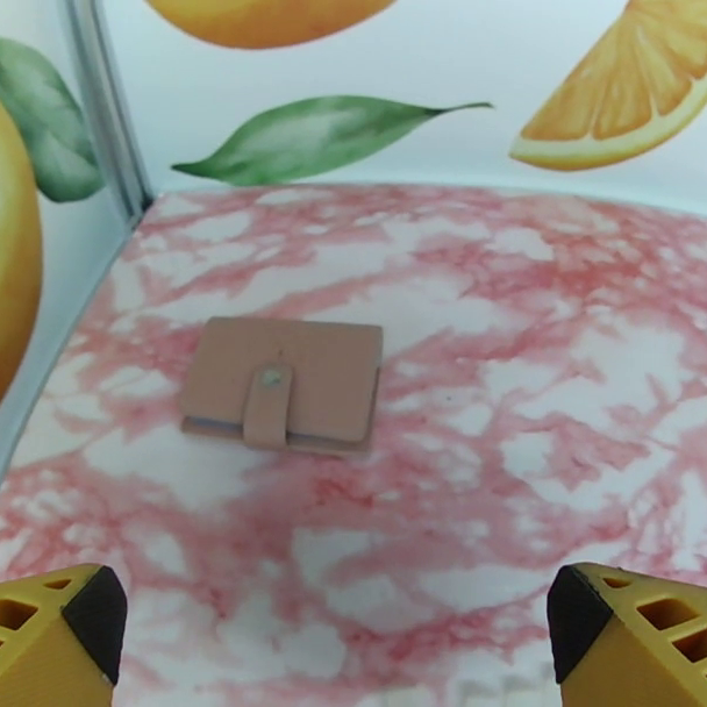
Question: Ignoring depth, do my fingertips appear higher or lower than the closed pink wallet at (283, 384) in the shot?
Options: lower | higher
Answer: lower

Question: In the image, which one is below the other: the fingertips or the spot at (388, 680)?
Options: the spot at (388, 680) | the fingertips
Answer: the spot at (388, 680)

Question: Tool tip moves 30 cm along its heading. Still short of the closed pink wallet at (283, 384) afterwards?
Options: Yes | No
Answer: No

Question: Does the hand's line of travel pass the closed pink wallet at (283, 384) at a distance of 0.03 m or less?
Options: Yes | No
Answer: No

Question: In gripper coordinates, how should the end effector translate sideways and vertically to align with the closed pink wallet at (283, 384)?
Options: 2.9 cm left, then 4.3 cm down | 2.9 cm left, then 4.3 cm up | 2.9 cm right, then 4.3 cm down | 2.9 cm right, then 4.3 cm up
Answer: 2.9 cm left, then 4.3 cm down

